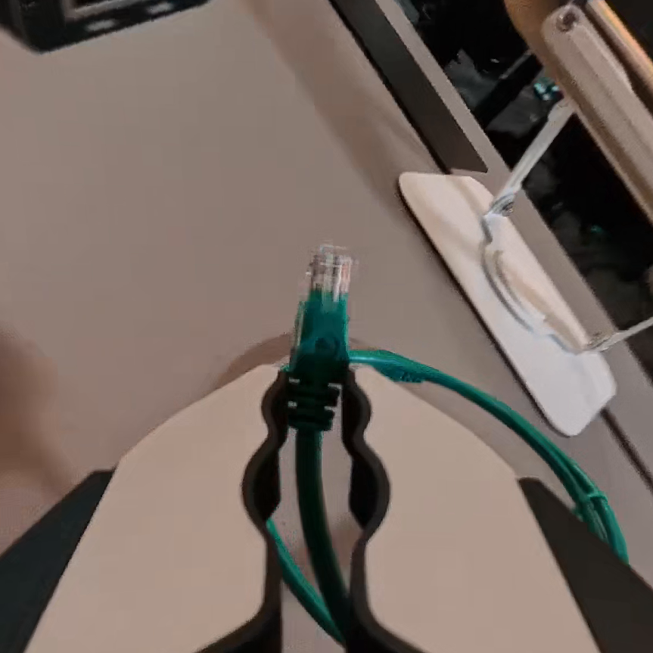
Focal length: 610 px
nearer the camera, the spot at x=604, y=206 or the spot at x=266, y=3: The spot at x=266, y=3.
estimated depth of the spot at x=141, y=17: 150mm.
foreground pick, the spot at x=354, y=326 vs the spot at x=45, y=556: The spot at x=45, y=556.
